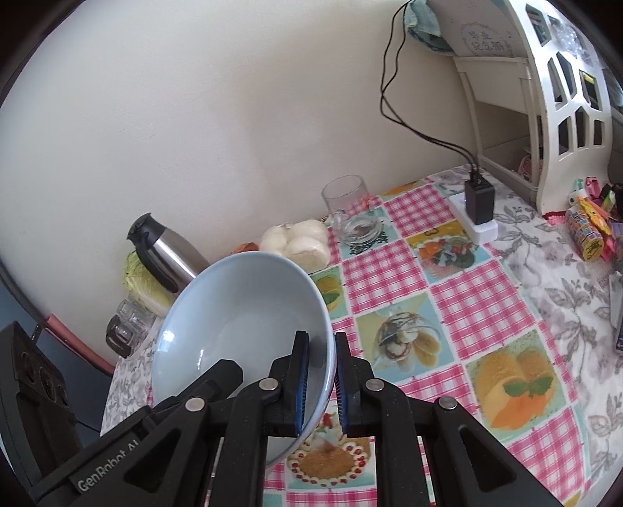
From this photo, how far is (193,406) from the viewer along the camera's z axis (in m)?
0.063

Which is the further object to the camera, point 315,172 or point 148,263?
point 315,172

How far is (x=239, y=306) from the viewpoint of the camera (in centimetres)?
15.4

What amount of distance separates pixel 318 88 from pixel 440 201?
36.0 cm

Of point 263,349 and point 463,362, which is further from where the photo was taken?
point 463,362

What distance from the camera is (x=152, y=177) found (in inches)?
19.42

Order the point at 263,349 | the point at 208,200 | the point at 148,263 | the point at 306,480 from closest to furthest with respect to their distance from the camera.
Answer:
the point at 263,349 → the point at 306,480 → the point at 148,263 → the point at 208,200

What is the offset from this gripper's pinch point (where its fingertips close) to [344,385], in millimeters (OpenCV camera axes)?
(9, 2, -52)

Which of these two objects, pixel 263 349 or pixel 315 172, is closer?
pixel 263 349

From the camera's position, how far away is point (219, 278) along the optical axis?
5.79 inches

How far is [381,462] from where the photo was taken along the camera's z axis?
4.6cm

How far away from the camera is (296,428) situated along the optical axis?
0.207 feet

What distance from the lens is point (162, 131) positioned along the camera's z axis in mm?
420

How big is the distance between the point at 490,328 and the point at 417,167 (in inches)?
17.83

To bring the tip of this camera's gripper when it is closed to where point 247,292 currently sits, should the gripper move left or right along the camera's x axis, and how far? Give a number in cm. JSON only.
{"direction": "left", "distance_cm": 4.5}

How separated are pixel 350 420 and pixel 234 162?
582 millimetres

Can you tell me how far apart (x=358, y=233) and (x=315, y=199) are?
0.208 m

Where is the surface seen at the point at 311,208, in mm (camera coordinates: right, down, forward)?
(-12, -173, 611)

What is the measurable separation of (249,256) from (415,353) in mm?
249

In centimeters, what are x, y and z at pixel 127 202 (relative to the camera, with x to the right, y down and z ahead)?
(-55.8, -21.5, 52.4)

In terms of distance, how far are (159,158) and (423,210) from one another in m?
0.645

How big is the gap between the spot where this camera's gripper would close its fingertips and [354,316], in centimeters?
24.2

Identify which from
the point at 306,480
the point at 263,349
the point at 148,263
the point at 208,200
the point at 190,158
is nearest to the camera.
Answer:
the point at 263,349

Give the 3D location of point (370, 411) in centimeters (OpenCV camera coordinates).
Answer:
(1.8, 4.4, 6.7)

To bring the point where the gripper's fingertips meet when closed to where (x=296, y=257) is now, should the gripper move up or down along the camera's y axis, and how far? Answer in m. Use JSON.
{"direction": "up", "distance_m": 0.069}

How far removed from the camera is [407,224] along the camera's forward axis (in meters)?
0.442

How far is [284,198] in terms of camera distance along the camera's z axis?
0.584 meters
